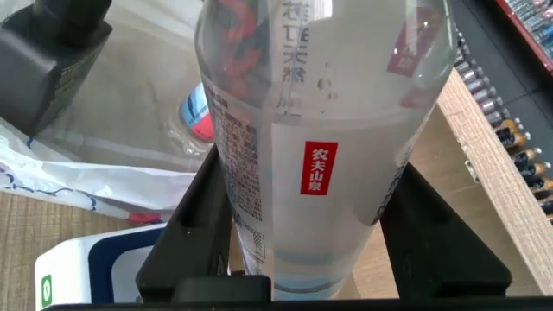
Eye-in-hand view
> Checking: how far is the point at (118, 34) from my camera right now?
I'd say 32.2 centimeters.
> Say whether the point at (181, 73) sits closer to the lens than the point at (488, 277) does. Reply YES or NO.
NO
> Of the two, the point at (212, 214) and the point at (55, 132), which is closest to the camera?
Going with the point at (212, 214).
> Depth estimate for the point at (80, 178), please.
Estimated at 18.3 centimeters.
> Along the viewing direction, how far away is the point at (342, 182)?
Somewhere near 6.9 centimeters.
